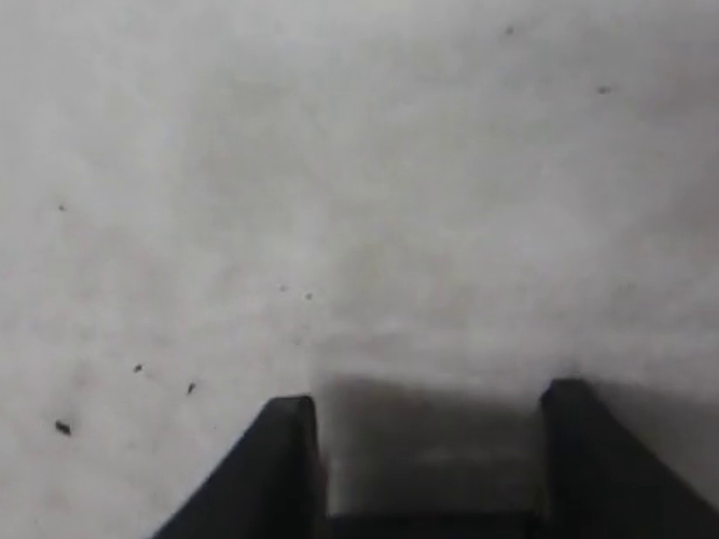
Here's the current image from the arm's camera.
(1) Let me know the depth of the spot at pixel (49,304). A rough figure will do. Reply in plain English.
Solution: It's roughly 0.14 meters from the lens.
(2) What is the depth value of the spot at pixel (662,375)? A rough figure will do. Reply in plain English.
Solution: Maybe 0.11 meters.
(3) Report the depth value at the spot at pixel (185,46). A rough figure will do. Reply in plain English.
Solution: Depth: 0.12 meters.
